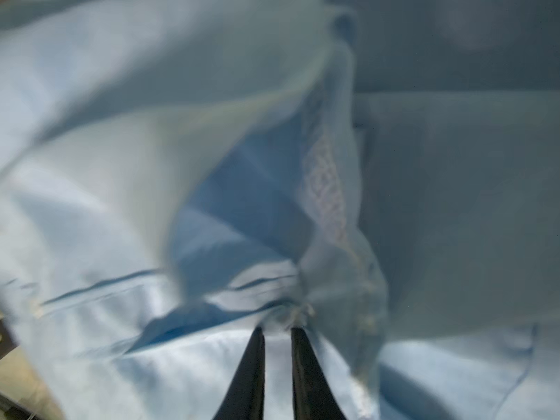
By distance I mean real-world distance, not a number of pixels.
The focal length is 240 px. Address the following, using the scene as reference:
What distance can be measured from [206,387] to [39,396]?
32.0cm

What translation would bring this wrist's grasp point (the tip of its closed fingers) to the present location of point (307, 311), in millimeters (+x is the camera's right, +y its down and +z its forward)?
(15, -6, 14)

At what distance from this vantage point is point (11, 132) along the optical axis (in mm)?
90

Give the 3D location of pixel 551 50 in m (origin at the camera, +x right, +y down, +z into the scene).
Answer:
(0.075, -0.041, 0.065)

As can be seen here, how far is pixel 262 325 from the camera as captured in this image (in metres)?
0.115

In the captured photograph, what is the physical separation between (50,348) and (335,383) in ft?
0.579

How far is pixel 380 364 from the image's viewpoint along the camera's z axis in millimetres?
107

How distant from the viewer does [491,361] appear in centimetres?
9.7

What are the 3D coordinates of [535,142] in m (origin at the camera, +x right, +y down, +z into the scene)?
(0.081, -0.020, 0.075)

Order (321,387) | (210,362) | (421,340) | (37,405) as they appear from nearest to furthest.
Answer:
(321,387) → (421,340) → (210,362) → (37,405)

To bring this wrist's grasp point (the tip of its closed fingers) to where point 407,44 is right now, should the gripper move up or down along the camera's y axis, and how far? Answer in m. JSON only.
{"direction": "up", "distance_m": 0.098}

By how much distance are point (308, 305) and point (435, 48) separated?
3.96 inches

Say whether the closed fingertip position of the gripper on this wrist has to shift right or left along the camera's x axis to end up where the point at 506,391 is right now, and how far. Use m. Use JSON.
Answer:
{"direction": "right", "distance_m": 0.093}

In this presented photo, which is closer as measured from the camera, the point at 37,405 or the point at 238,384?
the point at 238,384

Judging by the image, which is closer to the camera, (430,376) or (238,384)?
(238,384)

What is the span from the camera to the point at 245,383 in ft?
0.219

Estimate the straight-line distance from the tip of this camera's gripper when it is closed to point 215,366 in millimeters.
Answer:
52

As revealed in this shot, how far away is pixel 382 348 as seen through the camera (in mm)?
105

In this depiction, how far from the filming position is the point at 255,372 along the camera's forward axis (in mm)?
71

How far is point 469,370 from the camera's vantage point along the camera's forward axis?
100mm

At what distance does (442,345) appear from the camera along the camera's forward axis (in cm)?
10.0

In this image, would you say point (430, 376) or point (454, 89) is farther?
point (430, 376)

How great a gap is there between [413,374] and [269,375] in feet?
0.212

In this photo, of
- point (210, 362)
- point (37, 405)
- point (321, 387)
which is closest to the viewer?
point (321, 387)

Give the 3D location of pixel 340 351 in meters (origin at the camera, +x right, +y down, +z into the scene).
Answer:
(0.027, 0.058, 0.105)

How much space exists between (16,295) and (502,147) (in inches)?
9.78
